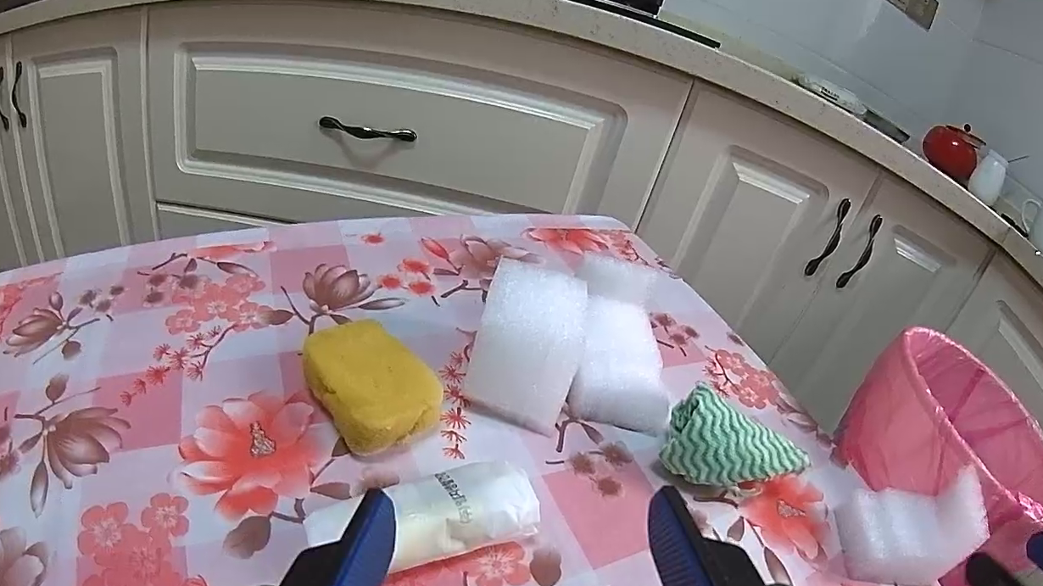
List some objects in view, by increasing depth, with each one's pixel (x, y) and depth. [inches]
- white plastic roll: [456, 510]; 7.6 in
- yellow sponge: [377, 393]; 9.0 in
- white foam block: [900, 537]; 9.3 in
- white foam block: [527, 348]; 9.7 in
- green striped cloth: [708, 442]; 9.8 in
- white foam block: [617, 382]; 11.1 in
- white foam block: [605, 276]; 12.2 in

